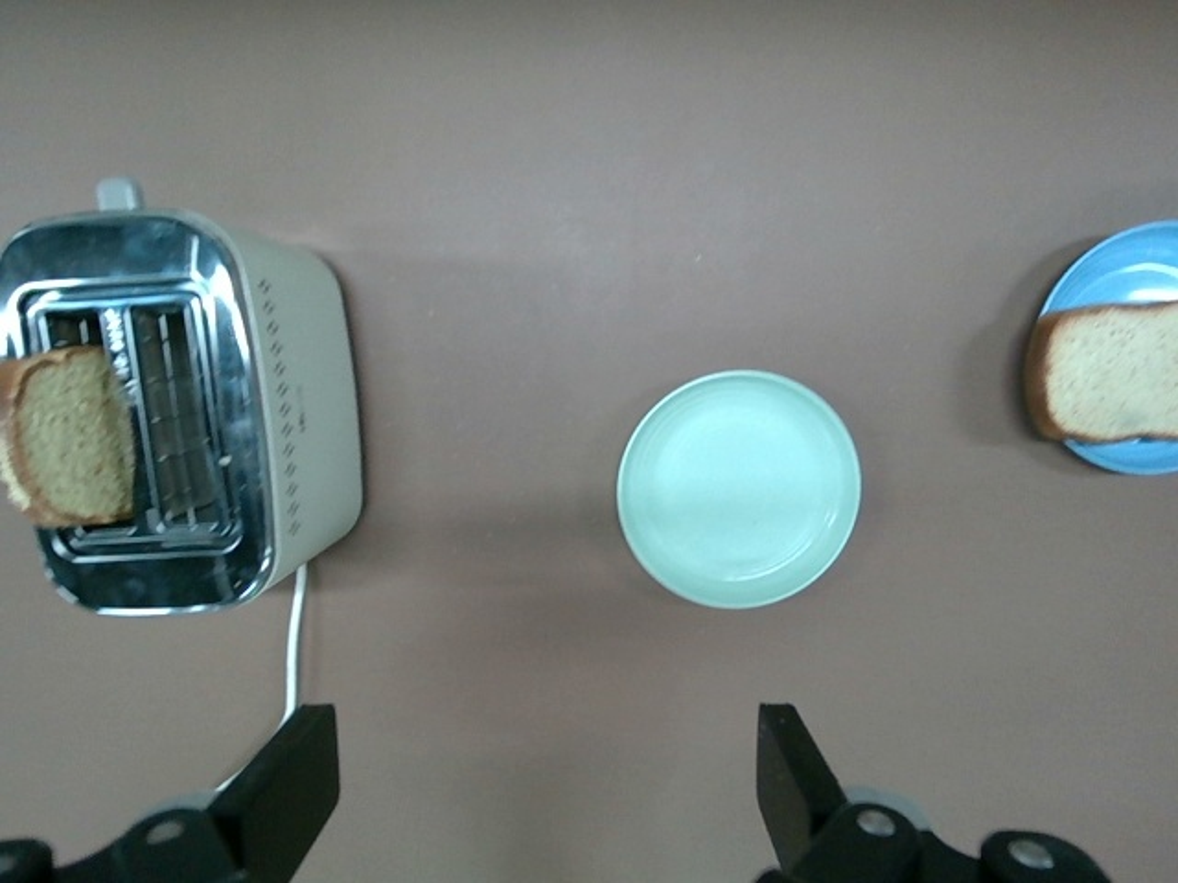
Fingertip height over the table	44.9 cm
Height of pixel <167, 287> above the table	18.3 cm
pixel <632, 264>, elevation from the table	0.0 cm
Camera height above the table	60.2 cm
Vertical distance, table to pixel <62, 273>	18.3 cm
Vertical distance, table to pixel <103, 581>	18.2 cm
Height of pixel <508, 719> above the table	0.0 cm
